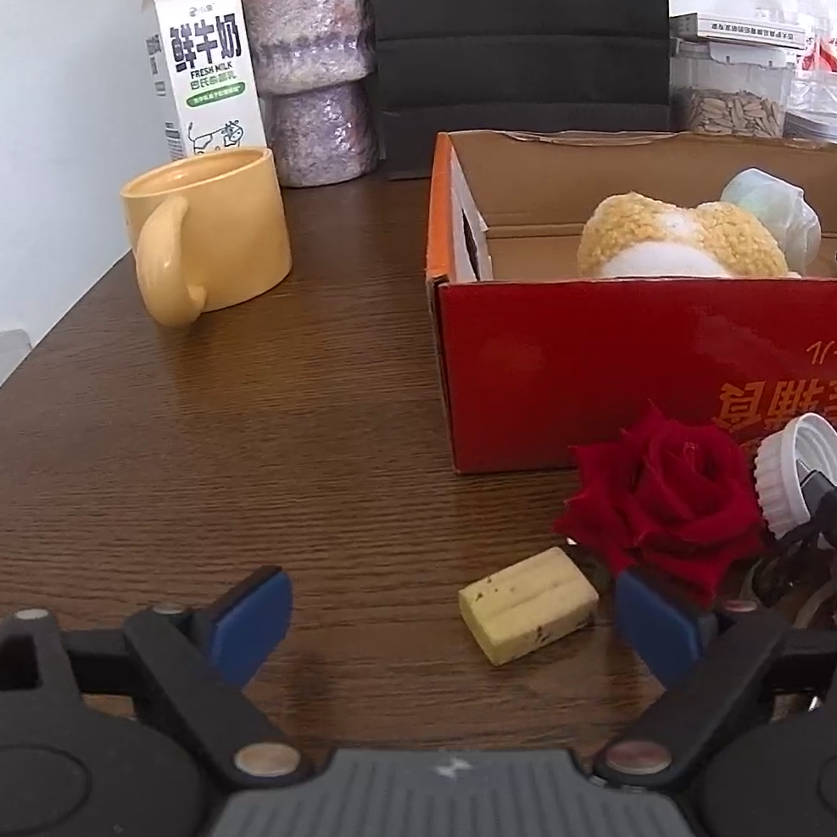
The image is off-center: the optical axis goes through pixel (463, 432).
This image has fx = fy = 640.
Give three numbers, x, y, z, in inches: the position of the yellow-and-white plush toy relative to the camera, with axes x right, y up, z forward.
(2.8, 2.9, 9.6)

